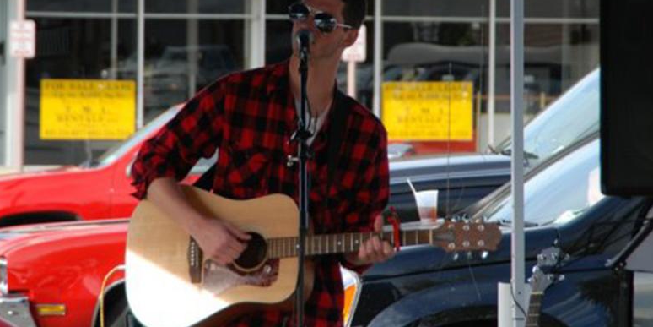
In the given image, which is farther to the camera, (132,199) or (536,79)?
(536,79)

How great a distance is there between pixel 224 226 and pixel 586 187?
4841mm

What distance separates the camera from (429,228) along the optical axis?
9.48 meters

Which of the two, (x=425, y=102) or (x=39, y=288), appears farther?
(x=425, y=102)

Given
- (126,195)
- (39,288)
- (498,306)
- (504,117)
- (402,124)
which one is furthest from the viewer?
(504,117)

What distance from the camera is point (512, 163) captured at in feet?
35.1

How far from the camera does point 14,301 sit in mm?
16275

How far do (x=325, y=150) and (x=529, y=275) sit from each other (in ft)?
12.8

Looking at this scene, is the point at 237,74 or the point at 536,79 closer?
the point at 237,74

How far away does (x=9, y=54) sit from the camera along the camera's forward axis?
4015 centimetres

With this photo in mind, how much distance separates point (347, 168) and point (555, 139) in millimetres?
7821

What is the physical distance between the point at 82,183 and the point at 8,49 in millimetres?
16839

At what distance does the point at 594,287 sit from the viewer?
41.6 ft

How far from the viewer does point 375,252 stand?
8.88m

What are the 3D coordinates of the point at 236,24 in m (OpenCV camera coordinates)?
(-1.19, -1.83, 40.55)

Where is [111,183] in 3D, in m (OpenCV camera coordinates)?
(-1.65, 0.16, 23.52)

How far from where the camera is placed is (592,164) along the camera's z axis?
13.9m

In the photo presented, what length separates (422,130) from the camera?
24.4 meters

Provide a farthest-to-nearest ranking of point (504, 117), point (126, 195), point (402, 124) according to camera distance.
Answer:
point (504, 117) > point (402, 124) > point (126, 195)

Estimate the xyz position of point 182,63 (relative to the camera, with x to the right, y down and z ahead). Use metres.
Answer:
(-1.89, -1.31, 40.34)

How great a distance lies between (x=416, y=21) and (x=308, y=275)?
31.3 metres

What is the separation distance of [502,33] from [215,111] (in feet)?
98.7

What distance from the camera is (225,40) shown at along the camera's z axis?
40435 mm
